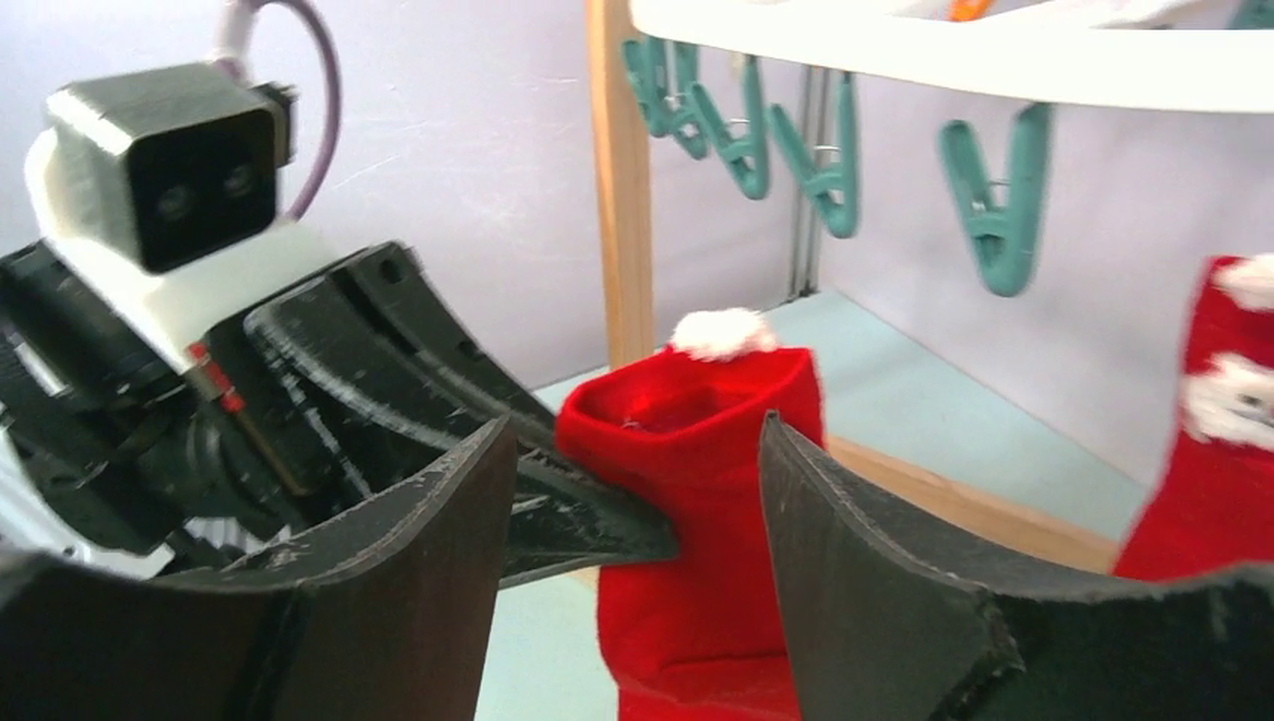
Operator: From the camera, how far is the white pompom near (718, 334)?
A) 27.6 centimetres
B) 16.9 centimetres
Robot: B
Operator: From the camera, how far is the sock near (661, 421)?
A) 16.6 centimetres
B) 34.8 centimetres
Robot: A
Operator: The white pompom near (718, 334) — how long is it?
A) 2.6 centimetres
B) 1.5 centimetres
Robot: A
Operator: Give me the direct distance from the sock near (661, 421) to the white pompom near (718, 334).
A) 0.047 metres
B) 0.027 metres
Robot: B
